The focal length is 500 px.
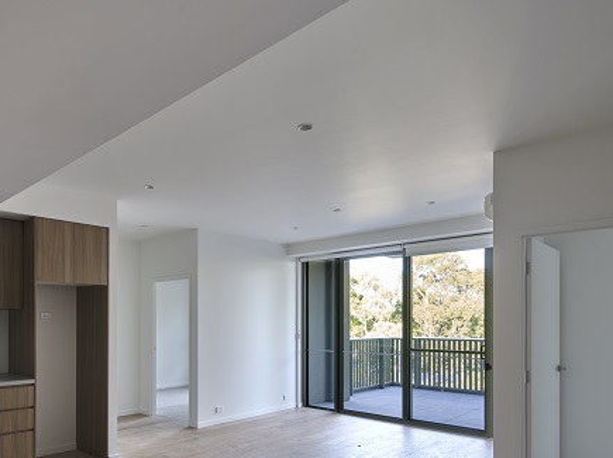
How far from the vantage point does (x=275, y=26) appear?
1699 millimetres

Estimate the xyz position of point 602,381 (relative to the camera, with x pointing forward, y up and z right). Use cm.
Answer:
(431, -124, 228)

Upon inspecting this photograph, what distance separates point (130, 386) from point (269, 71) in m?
5.68

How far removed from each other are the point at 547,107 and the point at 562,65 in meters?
0.54

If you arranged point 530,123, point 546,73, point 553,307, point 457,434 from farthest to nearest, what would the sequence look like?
point 457,434 → point 553,307 → point 530,123 → point 546,73

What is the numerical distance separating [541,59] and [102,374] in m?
4.15

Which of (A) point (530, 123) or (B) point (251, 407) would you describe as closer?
(A) point (530, 123)

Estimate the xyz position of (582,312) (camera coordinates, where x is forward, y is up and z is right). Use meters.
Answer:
(4.47, -0.72, 2.17)

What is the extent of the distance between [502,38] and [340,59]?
0.66 m

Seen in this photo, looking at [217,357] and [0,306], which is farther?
[217,357]

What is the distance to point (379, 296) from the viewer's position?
7352 millimetres

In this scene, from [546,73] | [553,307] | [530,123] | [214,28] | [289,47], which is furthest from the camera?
[553,307]

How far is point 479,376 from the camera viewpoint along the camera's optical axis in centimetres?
679

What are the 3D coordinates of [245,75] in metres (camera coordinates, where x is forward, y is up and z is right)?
(2.53, 0.73, -0.32)

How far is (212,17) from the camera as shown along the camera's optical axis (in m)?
1.62

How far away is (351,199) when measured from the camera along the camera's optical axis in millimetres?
5171

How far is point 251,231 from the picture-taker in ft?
22.3

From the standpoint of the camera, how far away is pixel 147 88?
6.62 feet

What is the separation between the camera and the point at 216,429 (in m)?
5.94

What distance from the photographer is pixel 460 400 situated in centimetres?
740

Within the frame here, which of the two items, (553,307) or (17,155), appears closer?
(17,155)

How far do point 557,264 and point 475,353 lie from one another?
2649mm

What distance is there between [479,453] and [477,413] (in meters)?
1.63
